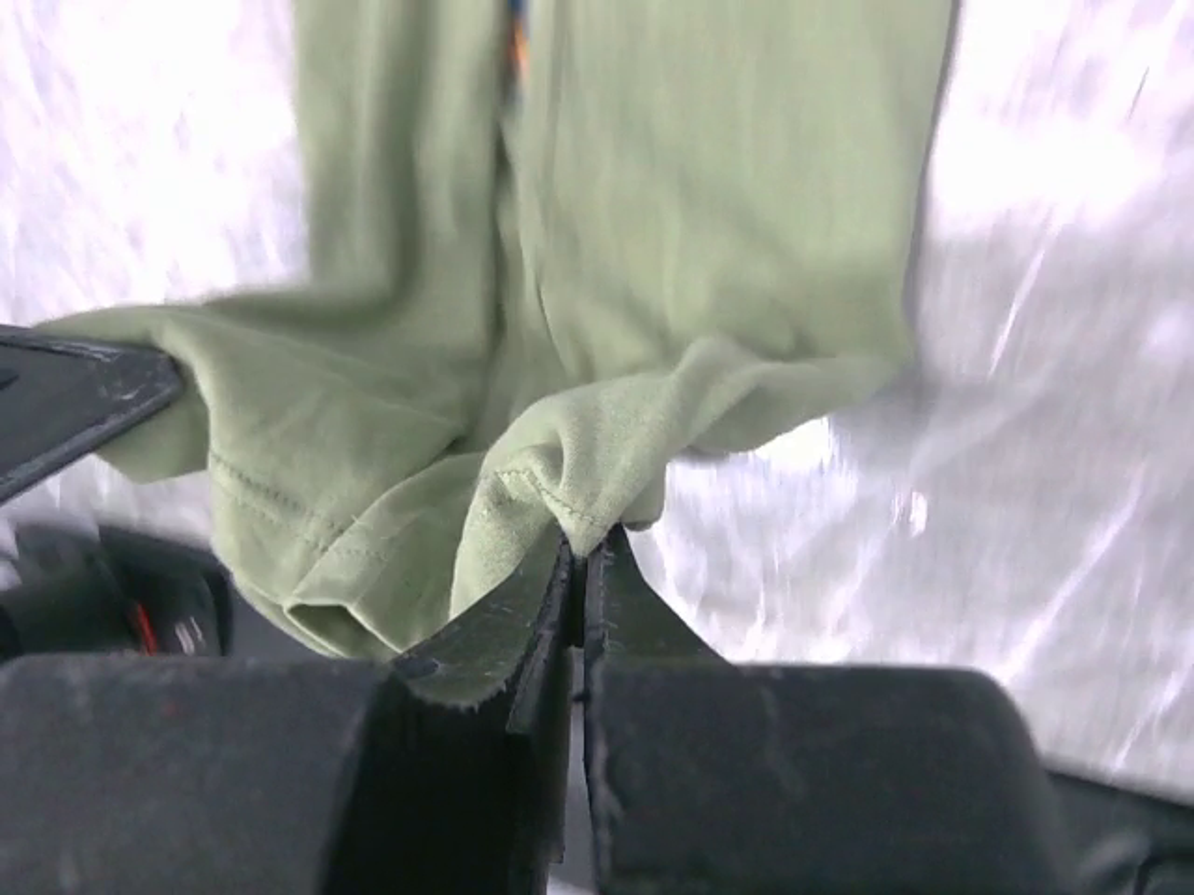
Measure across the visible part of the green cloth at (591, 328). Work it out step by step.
True size ≈ 23.2 cm
Endpoints: (53, 328), (905, 328)
Apparent size = 905 - 53 = 852 px
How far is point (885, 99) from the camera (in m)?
0.20
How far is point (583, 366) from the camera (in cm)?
25.7
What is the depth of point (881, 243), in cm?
20.5
